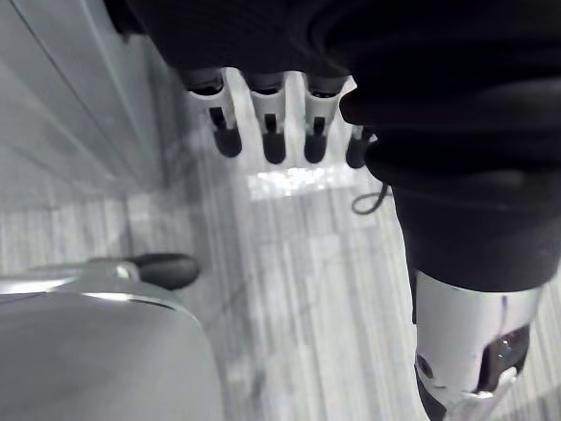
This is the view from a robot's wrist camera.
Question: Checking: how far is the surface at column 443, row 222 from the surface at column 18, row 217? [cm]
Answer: 66.6 centimetres

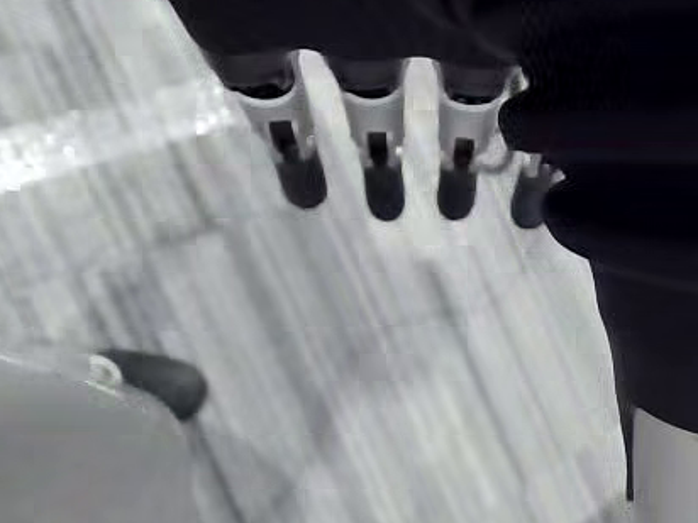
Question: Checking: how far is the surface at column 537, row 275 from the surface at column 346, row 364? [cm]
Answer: 29.0 centimetres

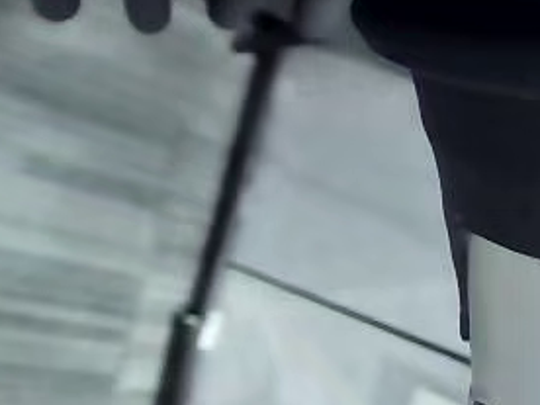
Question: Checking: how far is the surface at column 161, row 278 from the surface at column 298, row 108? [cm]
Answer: 24.8 centimetres

